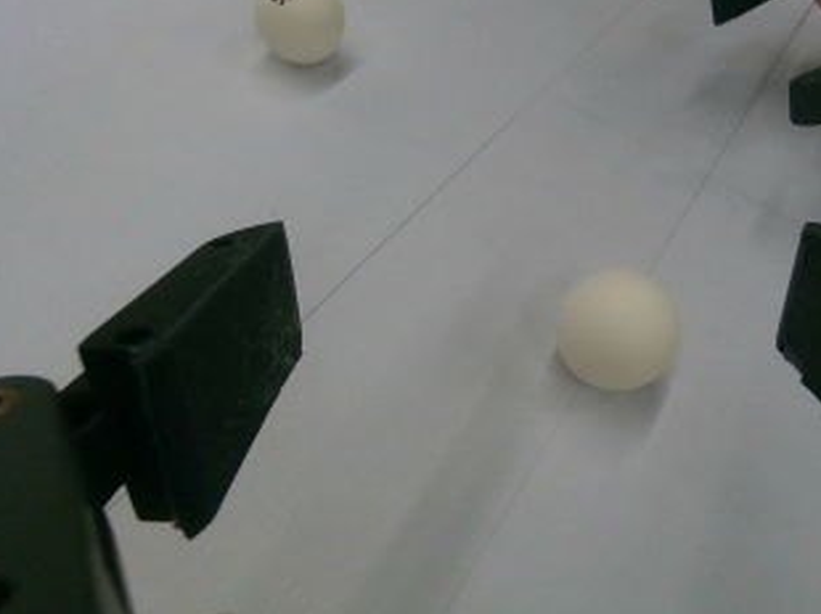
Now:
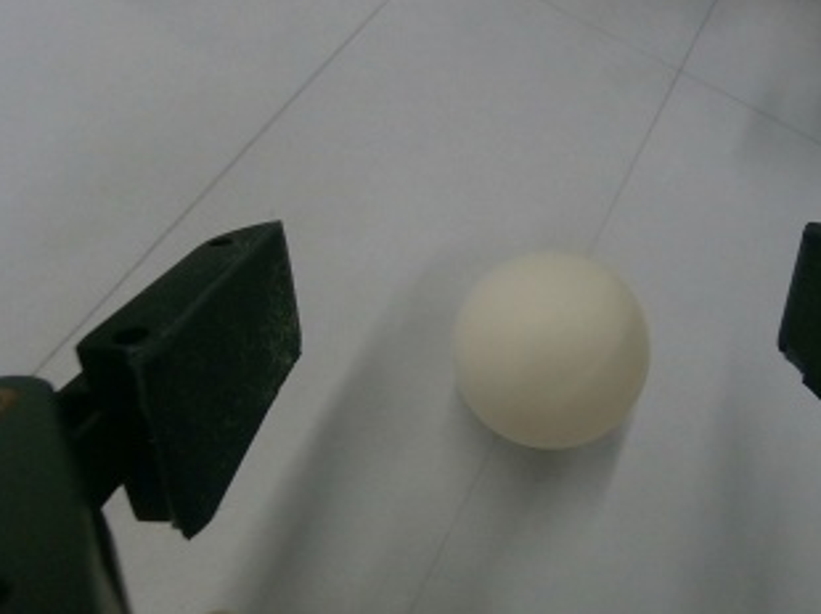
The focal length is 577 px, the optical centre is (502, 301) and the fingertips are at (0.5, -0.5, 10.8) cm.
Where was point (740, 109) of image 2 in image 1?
[752, 205]
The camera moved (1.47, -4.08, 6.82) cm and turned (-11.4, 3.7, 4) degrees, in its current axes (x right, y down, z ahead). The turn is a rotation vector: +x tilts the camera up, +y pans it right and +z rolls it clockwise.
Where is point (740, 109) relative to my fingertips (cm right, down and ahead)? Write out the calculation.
In image 1: (752, 205)
Lens distortion: small
Corrected for the turn = (752, 205) rotated by (11.4, -3.7, -4) degrees = (710, 69)
Shift in y = 69 - 109 = -40 px
Pixels from centre = 69 - 301 = -232 px
Depth = (focal length * move down - pixels from centre * move ahead) / shift = (577 * (-4.08) - (-232) * 6.82) / (-40) = (-2354.16 - (-1582.24)) / (-40) = -771.92 / (-40) = 19.3 cm
Right of the camera = (x - centre x) * depth / focal length = (740 - 502) * 19.3 / 577 = 8.0 cm
Down from the camera = (y - centre y) * depth / focal length = (109 - 301) * 19.3 / 577 = -6.4 cm
From the fingertips = (right, down, depth) - fingertips = (8.0, -6.4, 19.3) - (0.5, -0.5, 10.8) = (7.5, -5.9, 8.5) cm
Between the fingers? no
